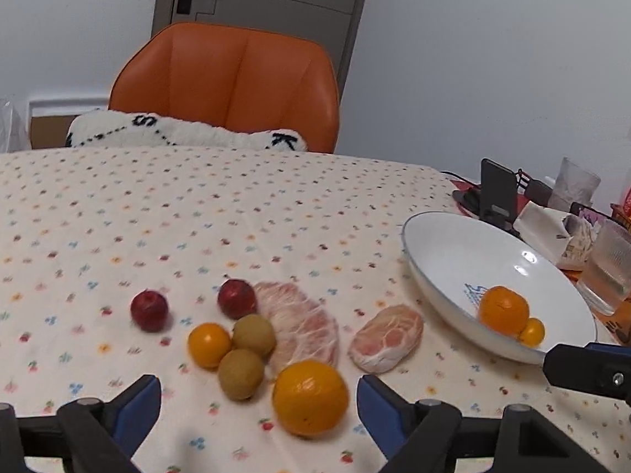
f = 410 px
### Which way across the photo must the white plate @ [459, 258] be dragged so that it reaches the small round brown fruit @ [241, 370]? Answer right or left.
left

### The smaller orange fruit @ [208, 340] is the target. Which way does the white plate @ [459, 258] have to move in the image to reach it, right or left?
left

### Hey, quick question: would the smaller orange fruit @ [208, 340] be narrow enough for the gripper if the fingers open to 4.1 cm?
yes

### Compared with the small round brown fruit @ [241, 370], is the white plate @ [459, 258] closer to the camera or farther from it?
farther

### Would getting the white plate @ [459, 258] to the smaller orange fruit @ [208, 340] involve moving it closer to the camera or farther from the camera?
closer

